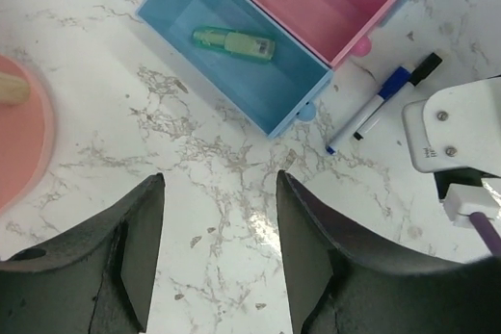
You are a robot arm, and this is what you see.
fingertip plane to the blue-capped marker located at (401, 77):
18.2 cm.
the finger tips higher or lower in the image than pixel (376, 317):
Higher.
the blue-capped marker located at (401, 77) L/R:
Right.
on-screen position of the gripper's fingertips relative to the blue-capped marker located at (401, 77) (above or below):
Below.
